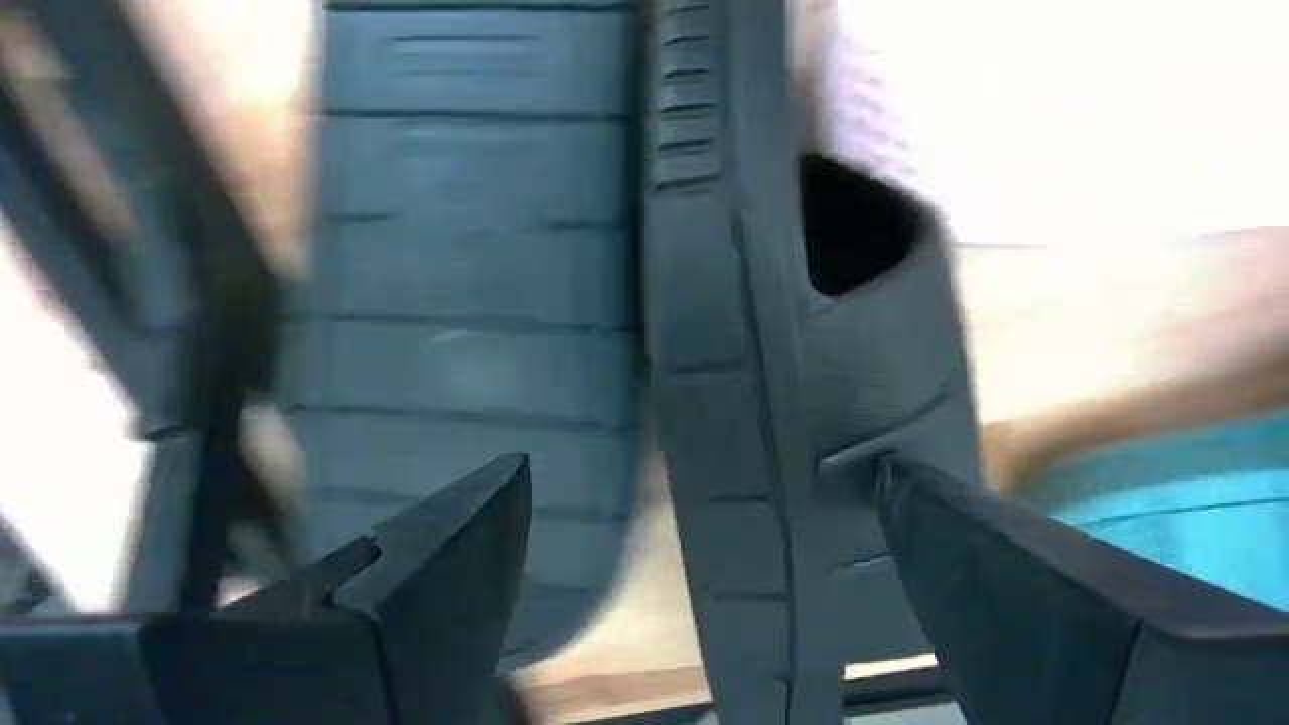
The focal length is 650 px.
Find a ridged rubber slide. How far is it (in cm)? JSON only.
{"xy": [802, 331], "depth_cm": 9.8}
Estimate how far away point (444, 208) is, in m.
0.15
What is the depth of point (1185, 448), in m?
0.17
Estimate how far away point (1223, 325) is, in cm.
18.6
